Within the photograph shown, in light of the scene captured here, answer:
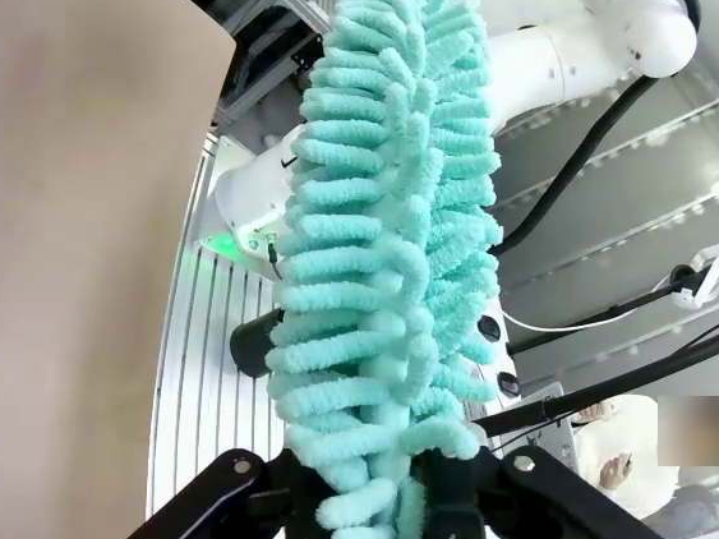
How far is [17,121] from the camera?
35.0 centimetres

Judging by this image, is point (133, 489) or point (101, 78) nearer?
point (133, 489)

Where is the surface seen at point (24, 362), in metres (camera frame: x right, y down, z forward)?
(-0.253, 0.067, 0.280)

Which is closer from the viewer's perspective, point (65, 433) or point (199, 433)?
point (65, 433)

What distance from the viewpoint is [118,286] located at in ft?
1.267

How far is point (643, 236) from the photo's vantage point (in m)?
2.139

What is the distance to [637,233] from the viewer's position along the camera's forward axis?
2168mm

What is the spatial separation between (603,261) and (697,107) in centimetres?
116.6

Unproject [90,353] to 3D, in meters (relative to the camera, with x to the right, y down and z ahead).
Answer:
(-0.223, 0.067, 0.333)

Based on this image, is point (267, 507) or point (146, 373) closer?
point (267, 507)

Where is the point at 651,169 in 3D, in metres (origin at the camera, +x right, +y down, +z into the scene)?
(1.640, -0.582, 2.202)

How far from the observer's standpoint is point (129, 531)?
28.0 cm

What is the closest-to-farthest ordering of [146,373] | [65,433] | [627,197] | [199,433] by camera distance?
[65,433] → [146,373] → [199,433] → [627,197]

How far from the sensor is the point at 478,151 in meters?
0.136

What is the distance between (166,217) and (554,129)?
2.902 m

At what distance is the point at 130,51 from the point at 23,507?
0.557m

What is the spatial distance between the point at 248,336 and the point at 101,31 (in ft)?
1.495

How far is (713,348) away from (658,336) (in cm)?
206.4

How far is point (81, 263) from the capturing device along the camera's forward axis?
361 mm

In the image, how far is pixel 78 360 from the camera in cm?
32.0

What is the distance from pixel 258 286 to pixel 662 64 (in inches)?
23.26

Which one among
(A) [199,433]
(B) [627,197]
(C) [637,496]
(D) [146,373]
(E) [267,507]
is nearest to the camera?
(E) [267,507]

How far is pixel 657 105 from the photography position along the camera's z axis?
2.278m
